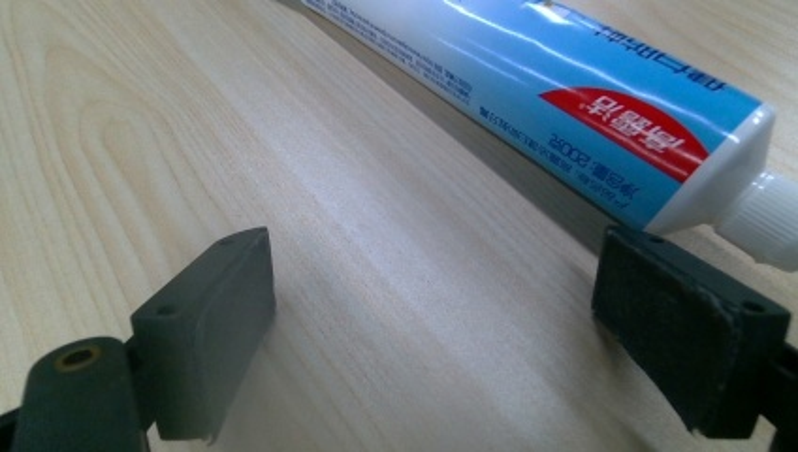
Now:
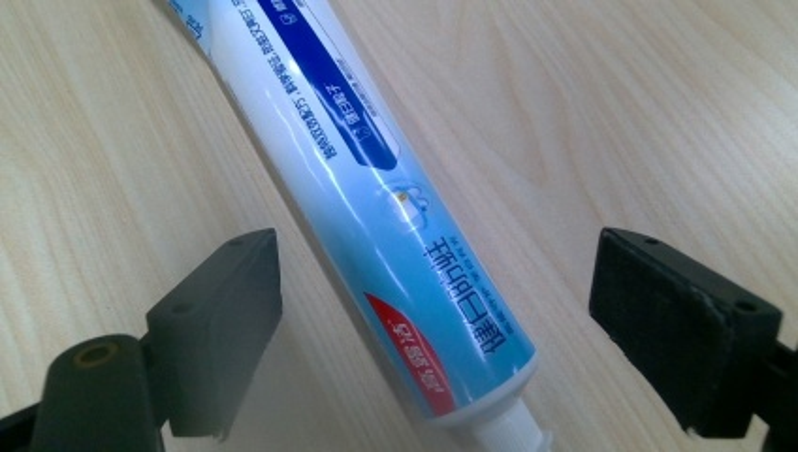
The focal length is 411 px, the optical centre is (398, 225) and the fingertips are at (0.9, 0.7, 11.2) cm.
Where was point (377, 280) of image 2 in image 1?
[550, 75]
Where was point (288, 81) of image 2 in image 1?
out of view
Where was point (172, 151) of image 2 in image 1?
[282, 78]
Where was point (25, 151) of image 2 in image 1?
[140, 99]
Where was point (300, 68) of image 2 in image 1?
out of view
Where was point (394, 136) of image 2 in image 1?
out of view
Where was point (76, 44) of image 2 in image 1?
[181, 20]
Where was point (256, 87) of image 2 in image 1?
out of view
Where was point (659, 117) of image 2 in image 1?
out of view
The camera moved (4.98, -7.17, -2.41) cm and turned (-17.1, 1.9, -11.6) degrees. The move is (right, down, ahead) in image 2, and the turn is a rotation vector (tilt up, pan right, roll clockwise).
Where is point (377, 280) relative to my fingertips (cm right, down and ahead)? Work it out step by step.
Same point in image 1: (550, 75)
Lens distortion: small
Corrected for the turn = (550, 75) rotated by (17.1, -1.9, 11.6) degrees = (602, -41)
Shift in y = -41 - 280 = -321 px
Pixels from centre = -41 - 225 = -266 px
Depth = (focal length · move down - pixels from centre · move ahead) / shift = (411 · (-7.17) - (-266) · (-2.41)) / (-321) = (-2946.87 - 641.06) / (-321) = -3587.93 / (-321) = 11.2 cm
Right of the camera = (x - centre x) · depth / focal length = (377 - 398) · 11.2 / 411 = -0.6 cm
Down from the camera = (y - centre y) · depth / focal length = (280 - 225) · 11.2 / 411 = 1.5 cm
From the fingertips = (right, down, depth) - fingertips = (-0.6, 1.5, 11.2) - (0.9, 0.7, 11.2) = (-1.5, 0.8, 0.0) cm
Would closing now pinch that exact spot? yes
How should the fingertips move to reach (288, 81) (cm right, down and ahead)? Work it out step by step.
Same point in image 1: out of view, so can't triangulate
Depth by eye ≈ 12.3 cm
Right of the camera = (x - centre x) · depth / focal length = (288 - 398) · 12.3 / 411 = -3.3 cm
Down from the camera = (y - centre y) · depth / focal length = (81 - 225) · 12.3 / 411 = -4.3 cm
From the fingertips = (right, down, depth) - fingertips = (-3.3, -4.3, 12.3) - (0.9, 0.7, 11.2) = (-4.2, -5.0, 1.1) cm
Would closing now pinch that exact spot? no
